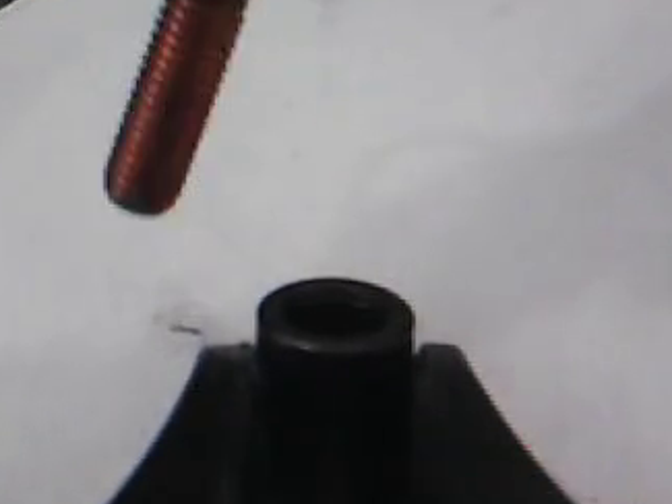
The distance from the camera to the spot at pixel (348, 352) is 4.2 in.
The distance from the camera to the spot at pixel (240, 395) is 4.3 in.
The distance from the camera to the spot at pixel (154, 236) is 16.4 in.
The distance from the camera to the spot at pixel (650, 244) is 12.6 in.
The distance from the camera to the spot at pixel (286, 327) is 4.4 in.
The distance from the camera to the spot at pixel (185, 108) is 4.7 in.
